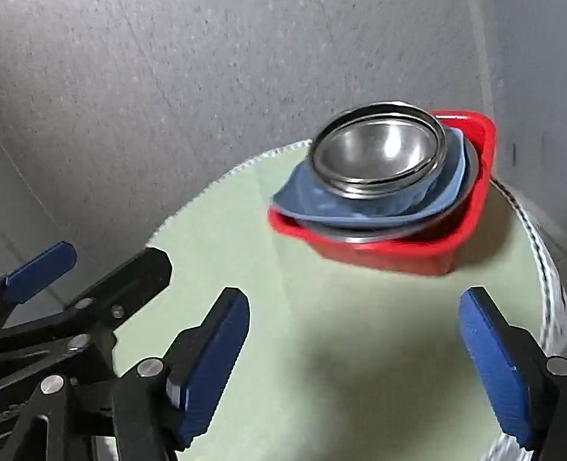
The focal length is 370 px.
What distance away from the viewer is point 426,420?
262 mm

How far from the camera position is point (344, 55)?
1.153 meters

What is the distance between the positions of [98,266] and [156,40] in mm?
1015

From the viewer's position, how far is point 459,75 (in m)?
1.251

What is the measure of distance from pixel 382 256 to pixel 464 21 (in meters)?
1.237

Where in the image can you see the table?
(299,400)

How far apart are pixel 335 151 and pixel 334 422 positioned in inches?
10.44

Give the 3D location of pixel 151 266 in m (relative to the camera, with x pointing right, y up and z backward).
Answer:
(-0.063, -0.018, -0.167)

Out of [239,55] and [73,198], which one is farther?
[73,198]

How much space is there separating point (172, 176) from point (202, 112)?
0.904 ft

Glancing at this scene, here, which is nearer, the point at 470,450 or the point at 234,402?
the point at 470,450

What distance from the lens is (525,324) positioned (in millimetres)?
270

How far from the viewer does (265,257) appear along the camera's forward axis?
0.480 metres

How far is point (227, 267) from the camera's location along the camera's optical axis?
499 mm

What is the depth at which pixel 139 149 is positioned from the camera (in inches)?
49.30

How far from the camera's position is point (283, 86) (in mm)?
1196

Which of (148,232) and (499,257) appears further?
(148,232)

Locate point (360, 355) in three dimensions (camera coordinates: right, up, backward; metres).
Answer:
(0.069, -0.120, -0.333)
